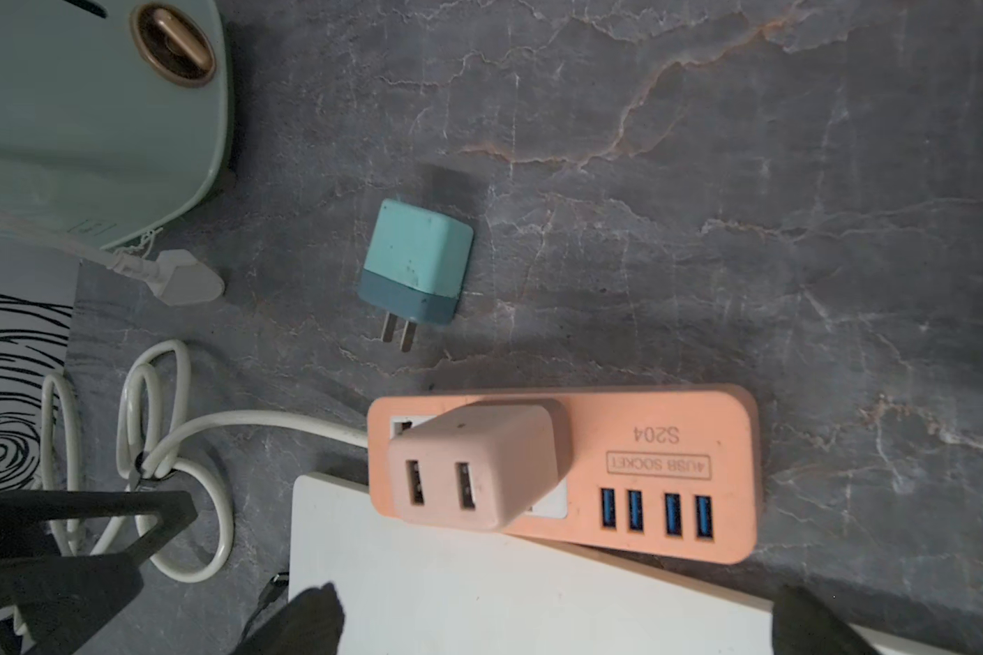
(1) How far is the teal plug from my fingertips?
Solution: About 148 millimeters straight-line.
